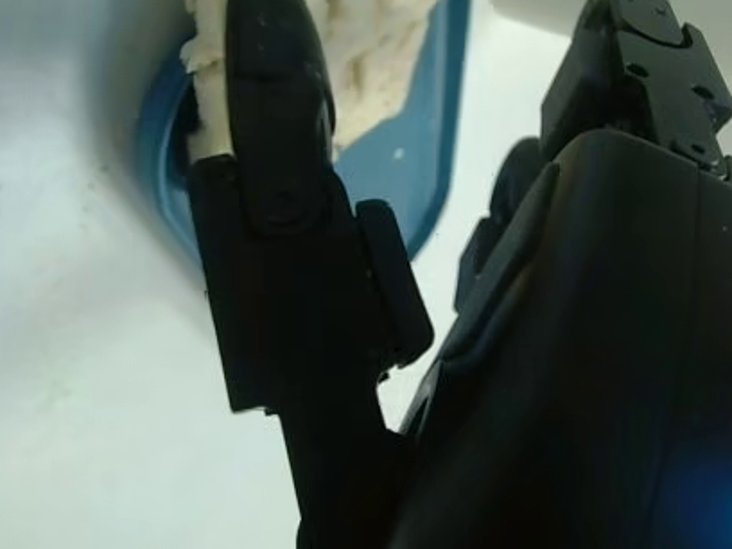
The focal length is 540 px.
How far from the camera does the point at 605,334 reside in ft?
0.18

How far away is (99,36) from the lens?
0.12 meters

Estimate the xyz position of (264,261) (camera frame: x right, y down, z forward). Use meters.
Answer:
(-0.014, -0.002, 0.076)

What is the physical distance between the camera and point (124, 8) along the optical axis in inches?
4.98

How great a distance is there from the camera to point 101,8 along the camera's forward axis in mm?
122

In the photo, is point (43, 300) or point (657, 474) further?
point (43, 300)

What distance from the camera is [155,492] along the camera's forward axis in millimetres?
258

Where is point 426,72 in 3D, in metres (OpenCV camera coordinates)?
(0.027, -0.092, 0.239)

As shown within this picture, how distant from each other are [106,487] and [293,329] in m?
0.19

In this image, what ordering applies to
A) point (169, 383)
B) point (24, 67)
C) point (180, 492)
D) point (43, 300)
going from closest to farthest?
point (24, 67)
point (43, 300)
point (169, 383)
point (180, 492)

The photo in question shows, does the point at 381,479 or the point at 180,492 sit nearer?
the point at 381,479

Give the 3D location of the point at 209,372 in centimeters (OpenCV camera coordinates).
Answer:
(-6.7, 4.2, 24.3)

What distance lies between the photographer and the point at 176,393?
0.753 feet

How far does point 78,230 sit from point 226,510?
0.829 ft

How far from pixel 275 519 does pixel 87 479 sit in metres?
0.27

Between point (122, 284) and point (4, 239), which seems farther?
point (122, 284)

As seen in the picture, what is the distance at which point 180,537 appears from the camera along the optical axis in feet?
1.01

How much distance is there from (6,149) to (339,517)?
0.357ft

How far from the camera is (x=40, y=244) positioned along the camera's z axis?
14.2 centimetres

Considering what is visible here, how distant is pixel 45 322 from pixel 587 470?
0.15 meters

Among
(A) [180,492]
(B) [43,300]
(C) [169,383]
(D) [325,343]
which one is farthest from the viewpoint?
(A) [180,492]

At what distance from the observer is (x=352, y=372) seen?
0.07 metres

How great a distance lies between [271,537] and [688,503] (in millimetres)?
470
